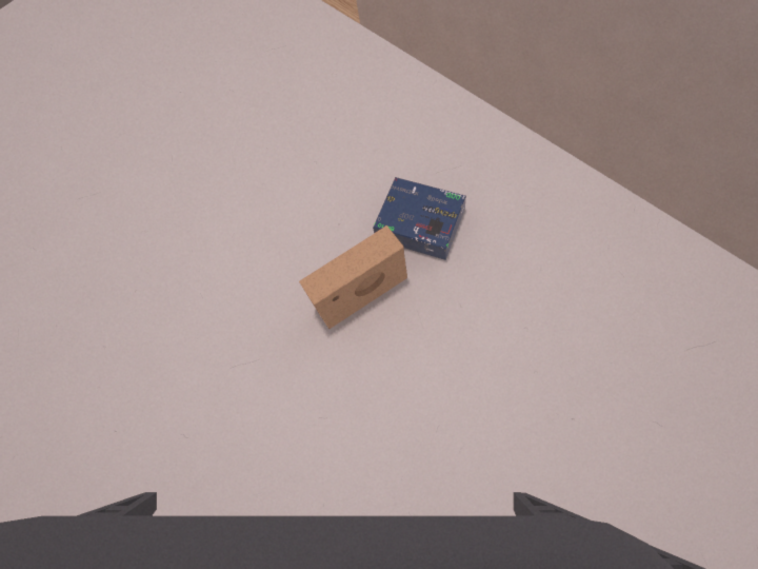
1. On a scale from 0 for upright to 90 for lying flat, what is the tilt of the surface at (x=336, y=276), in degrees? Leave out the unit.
90
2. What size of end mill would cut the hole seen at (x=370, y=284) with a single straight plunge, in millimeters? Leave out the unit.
27
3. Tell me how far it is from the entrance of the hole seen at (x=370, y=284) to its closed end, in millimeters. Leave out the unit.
5
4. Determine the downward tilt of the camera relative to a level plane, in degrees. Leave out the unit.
66
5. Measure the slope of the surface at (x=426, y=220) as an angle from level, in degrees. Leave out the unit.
0
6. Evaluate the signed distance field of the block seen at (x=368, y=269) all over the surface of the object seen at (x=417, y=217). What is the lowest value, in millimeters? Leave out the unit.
12
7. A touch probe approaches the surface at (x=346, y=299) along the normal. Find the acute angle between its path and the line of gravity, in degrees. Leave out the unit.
90
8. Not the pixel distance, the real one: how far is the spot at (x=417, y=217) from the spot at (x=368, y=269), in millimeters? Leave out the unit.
75
